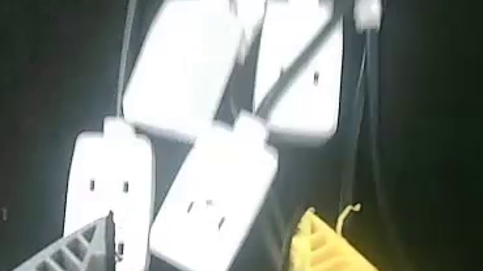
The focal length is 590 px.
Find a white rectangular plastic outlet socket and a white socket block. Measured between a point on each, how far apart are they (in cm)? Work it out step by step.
White rectangular plastic outlet socket: pixel (113, 162), depth ≈ 22.8 cm
White socket block: pixel (305, 114), depth ≈ 21.8 cm
Offset across the image ≈ 7.4 cm
Depth offset = 22.8 − 21.8 = 1.0 cm
Straight-line distance = √(offset across the image² + depth offset²) = √(7.4² + 1.0²) = 7.5 cm
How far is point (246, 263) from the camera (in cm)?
22.2
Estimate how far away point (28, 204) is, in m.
0.234
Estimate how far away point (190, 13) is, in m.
0.239
